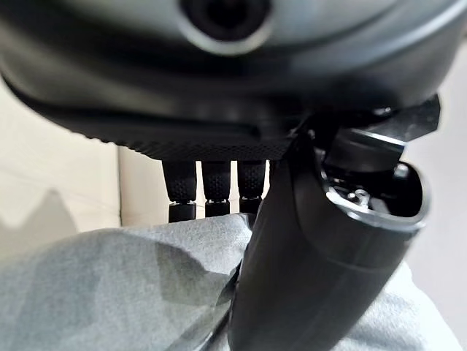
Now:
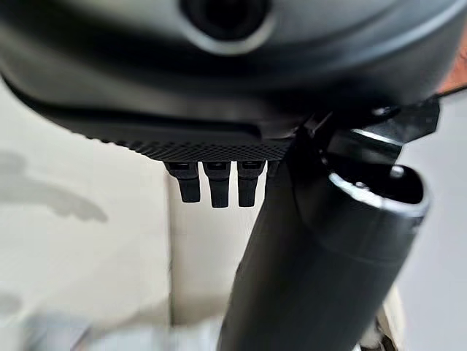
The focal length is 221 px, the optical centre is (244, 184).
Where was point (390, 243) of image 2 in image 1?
on the gripper
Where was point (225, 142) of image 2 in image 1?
on the gripper
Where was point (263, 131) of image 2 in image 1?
on the gripper
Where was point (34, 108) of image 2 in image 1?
on the gripper
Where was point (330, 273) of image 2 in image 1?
on the gripper
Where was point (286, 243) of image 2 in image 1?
on the gripper
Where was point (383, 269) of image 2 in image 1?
on the gripper
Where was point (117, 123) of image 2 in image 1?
on the gripper
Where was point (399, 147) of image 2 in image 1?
on the gripper
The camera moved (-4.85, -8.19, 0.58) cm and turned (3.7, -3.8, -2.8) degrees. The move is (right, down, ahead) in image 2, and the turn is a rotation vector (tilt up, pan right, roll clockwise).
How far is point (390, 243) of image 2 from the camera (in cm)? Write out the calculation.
In image 1: it moves with the camera, so can't triangulate
Depth ≈ 5.5 cm
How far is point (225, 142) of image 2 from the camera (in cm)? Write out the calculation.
In image 1: it moves with the camera, so can't triangulate
Depth ≈ 7.3 cm
